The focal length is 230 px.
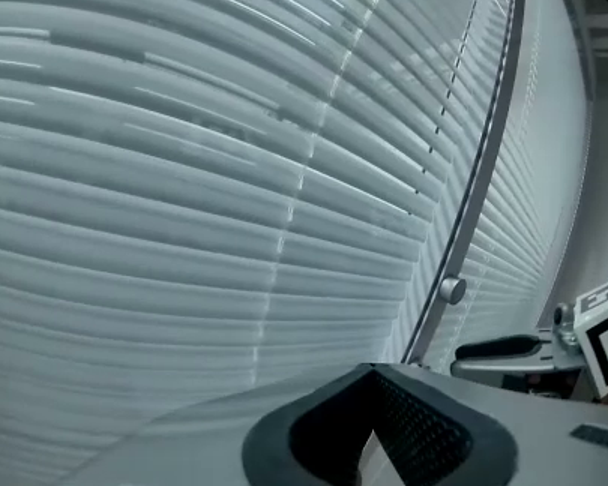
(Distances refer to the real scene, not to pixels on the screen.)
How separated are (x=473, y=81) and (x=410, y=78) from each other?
0.381 ft

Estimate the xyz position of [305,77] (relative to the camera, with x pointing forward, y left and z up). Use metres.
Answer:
(0.154, 0.005, 0.124)

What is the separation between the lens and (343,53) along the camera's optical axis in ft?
0.509

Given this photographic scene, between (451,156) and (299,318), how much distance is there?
10.18 inches

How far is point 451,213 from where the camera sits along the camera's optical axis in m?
0.233

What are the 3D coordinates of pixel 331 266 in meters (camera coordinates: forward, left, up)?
(0.213, -0.025, -0.022)

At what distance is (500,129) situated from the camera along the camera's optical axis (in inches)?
8.52

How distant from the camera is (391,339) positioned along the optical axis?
0.268 metres

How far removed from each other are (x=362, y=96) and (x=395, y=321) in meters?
0.260

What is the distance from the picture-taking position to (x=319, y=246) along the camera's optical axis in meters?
0.203

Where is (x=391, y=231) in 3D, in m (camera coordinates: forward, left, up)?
(0.229, -0.092, 0.013)

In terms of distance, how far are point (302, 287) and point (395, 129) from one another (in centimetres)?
17.7

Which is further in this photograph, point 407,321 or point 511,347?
point 407,321

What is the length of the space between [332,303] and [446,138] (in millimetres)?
235

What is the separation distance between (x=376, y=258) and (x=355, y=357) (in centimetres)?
13.0

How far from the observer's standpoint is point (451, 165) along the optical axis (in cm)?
23.3

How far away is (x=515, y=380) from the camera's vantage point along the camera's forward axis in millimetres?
118

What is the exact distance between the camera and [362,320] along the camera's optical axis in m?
0.246

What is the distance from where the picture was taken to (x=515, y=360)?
0.128 metres
